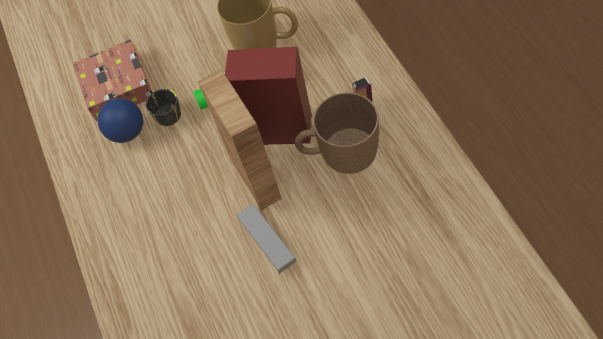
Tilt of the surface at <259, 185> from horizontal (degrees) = 90
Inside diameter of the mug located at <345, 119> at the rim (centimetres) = 8.4
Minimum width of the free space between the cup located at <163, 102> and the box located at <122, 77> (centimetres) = 2.0
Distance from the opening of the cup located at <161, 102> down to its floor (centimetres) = 3.1
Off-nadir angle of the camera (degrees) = 31
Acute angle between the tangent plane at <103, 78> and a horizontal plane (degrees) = 0
